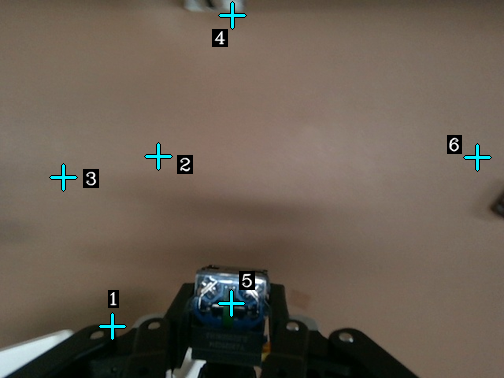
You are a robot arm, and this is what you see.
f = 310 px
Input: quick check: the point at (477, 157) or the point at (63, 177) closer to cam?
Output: the point at (477, 157)
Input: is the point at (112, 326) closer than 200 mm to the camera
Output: no
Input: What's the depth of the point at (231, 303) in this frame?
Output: around 141 mm
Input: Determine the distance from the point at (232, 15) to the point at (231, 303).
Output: around 427 mm
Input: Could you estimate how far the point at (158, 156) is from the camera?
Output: around 464 mm
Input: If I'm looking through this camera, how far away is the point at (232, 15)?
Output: around 438 mm
